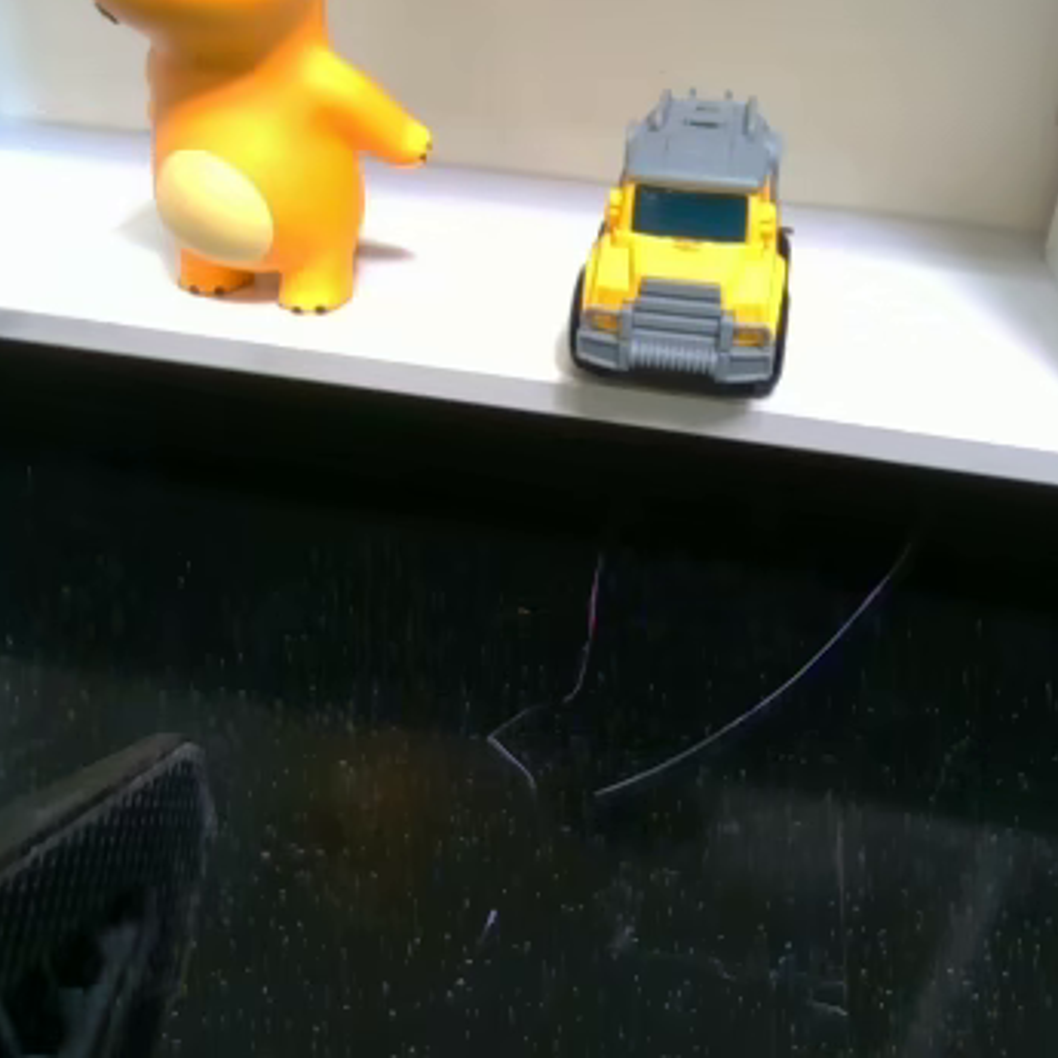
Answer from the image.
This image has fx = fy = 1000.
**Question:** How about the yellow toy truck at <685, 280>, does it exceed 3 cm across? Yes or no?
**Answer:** Yes.

